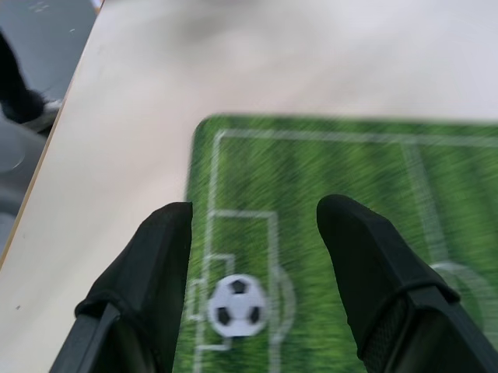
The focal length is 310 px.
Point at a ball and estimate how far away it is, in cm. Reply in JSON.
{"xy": [237, 305], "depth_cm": 13.0}
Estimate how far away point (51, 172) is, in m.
0.17
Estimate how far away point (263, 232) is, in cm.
14.5
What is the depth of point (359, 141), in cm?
16.7
